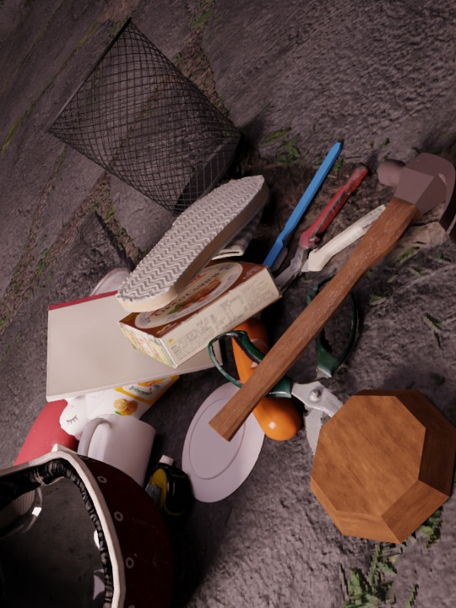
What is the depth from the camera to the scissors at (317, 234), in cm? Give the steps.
Edges: (368, 171), (276, 283)
True size parallel to the image plane ≈ 15.2 cm
Size in pixels = √((368 - 276)² + (283 - 171)²) = 145 px
Focal length ≈ 770 px
Distance from the camera = focal length × true size / size in pixels = 770 × 15.2 / 145 = 80.7 cm
